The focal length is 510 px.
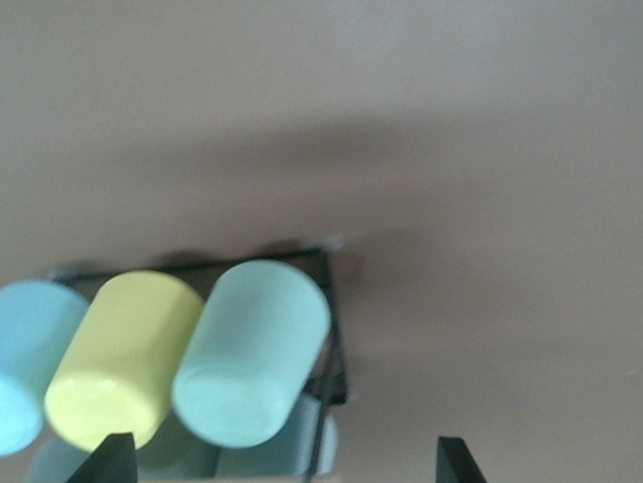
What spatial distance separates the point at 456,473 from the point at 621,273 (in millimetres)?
311

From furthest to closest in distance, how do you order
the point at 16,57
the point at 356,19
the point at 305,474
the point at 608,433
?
the point at 608,433 > the point at 16,57 > the point at 356,19 > the point at 305,474

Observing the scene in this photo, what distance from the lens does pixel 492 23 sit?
32.6 cm

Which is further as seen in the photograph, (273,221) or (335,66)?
(273,221)

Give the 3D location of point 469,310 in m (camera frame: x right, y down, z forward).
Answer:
(0.114, 0.053, 0.388)

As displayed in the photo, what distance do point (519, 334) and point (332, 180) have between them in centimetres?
18.8

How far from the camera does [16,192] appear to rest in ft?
1.276

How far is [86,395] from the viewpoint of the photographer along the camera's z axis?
24.6 centimetres

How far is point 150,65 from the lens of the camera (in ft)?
1.156

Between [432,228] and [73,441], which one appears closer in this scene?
[73,441]

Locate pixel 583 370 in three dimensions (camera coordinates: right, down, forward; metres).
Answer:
(0.207, 0.102, 0.396)

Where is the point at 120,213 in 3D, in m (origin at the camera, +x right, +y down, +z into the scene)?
(-0.152, -0.021, 0.387)

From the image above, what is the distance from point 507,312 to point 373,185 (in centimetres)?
14.2

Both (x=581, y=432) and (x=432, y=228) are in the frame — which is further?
(x=581, y=432)

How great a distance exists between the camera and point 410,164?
35.8 cm

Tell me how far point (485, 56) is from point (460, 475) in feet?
0.935

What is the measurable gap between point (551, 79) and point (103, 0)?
0.299 m

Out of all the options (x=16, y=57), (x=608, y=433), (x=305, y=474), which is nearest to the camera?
(x=305, y=474)

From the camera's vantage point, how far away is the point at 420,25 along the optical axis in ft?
1.084

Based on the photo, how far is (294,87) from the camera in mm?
349

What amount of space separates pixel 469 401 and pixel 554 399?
0.221 ft

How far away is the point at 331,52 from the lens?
34.0 centimetres

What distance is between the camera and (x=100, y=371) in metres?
0.246
